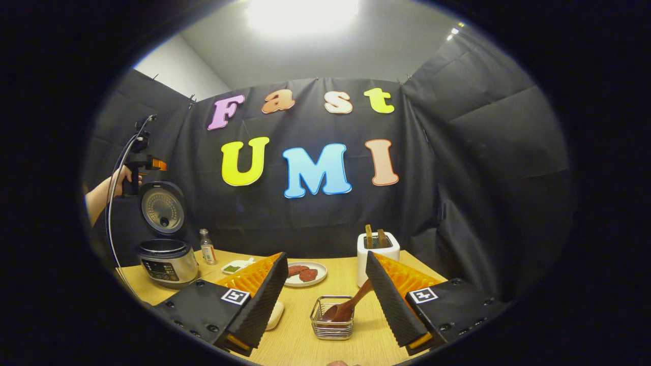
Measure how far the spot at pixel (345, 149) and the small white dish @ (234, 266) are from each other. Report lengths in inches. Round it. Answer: Straight line: 35 inches.
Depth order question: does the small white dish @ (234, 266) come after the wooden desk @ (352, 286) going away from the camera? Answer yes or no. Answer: yes
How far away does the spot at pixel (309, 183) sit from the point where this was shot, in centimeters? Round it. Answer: The spot at pixel (309, 183) sits about 84 centimeters away.
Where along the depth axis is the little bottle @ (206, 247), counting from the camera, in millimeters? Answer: Maybe 535 millimeters.
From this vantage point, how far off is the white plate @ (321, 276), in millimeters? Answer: 506 millimeters.
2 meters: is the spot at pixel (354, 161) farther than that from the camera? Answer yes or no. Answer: no
